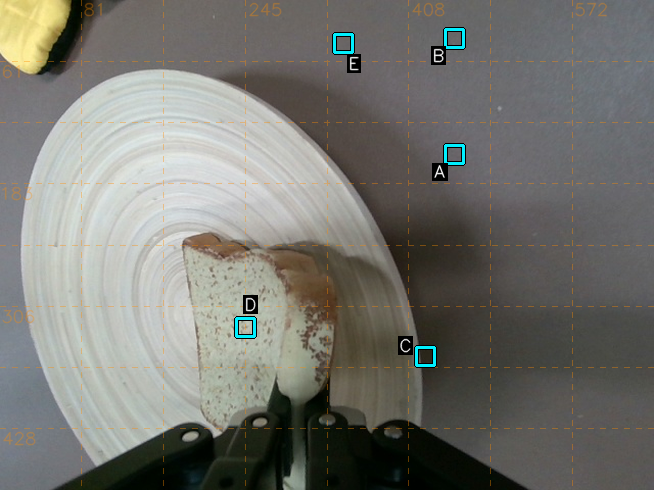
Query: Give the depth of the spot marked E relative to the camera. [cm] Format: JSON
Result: {"result_cm": 19.7}
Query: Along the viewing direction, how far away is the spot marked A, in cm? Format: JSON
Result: {"result_cm": 18.4}
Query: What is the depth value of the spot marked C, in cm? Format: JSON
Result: {"result_cm": 20.9}
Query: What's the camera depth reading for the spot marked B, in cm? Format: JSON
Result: {"result_cm": 17.5}
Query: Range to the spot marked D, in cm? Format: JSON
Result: {"result_cm": 18.8}
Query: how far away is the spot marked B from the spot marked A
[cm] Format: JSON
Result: {"result_cm": 5.1}
